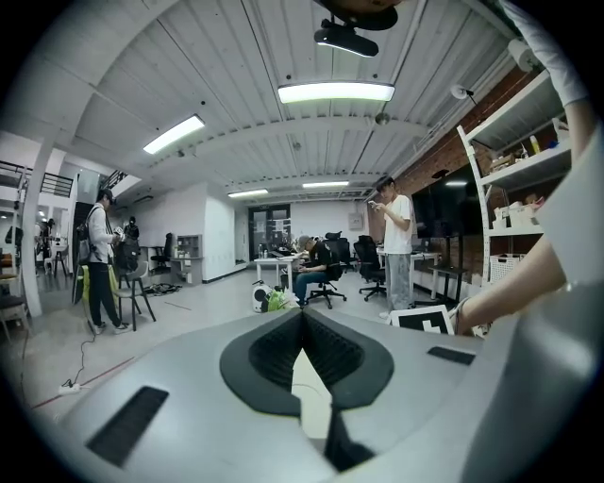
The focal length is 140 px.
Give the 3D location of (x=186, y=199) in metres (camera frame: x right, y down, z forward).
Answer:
(-3.303, -1.170, 3.368)

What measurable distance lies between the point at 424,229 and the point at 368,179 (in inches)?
94.43

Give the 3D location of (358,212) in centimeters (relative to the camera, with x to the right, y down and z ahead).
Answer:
(192.6, -92.7, 458.0)

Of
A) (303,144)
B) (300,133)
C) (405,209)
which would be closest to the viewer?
(405,209)

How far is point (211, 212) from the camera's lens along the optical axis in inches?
141.75

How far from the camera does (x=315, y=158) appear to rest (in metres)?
2.92

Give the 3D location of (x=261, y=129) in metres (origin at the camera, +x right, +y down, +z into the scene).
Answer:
(-0.605, -1.705, 1.831)

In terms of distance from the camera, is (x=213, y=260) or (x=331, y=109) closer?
(x=331, y=109)

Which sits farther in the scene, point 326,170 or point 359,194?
point 359,194

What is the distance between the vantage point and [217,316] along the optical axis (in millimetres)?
1703

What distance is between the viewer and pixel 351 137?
2.17m

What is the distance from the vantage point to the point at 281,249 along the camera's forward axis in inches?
126.63

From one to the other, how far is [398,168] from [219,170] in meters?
4.20

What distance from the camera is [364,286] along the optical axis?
2823 millimetres

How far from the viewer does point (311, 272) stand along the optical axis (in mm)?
2019

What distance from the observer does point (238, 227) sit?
5.07 metres

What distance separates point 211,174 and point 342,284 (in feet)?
13.96

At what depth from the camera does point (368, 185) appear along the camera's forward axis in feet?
13.15

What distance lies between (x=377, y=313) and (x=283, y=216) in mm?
3974

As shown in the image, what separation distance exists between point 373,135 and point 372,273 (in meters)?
2.43

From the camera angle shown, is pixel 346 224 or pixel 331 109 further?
pixel 346 224

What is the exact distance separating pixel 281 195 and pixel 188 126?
343.0cm

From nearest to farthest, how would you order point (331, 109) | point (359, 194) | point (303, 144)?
point (331, 109)
point (303, 144)
point (359, 194)
